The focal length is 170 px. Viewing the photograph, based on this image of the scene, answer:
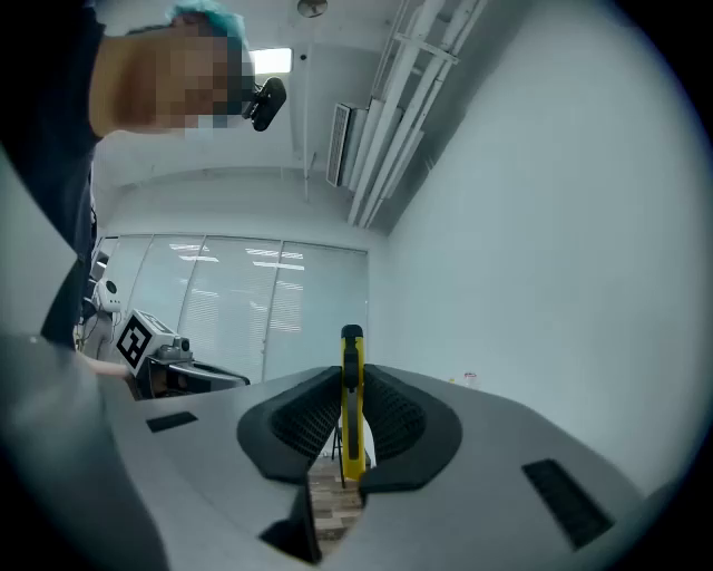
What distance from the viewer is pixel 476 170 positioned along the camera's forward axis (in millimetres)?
835

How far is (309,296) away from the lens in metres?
1.910

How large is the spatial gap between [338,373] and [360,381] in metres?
0.016

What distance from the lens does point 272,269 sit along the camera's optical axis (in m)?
1.912

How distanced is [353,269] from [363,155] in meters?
1.303

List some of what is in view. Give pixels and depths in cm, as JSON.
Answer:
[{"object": "yellow utility knife", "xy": [352, 415], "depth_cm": 9.4}]

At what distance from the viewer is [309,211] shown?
90.56 inches

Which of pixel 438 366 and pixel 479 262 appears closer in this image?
pixel 479 262

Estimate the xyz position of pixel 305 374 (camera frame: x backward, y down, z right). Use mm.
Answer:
(-95, 56, -31)

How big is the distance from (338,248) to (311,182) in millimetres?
1315

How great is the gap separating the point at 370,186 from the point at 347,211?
2.292ft

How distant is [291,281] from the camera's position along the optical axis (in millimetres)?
1922

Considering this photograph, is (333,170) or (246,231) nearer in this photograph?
(333,170)

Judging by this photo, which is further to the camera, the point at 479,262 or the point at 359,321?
the point at 359,321

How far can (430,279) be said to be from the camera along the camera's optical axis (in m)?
1.297

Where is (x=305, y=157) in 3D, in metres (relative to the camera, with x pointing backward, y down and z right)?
(-1.710, -1.519, -0.604)

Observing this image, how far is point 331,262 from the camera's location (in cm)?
211.2

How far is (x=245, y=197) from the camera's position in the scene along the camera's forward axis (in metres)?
2.153
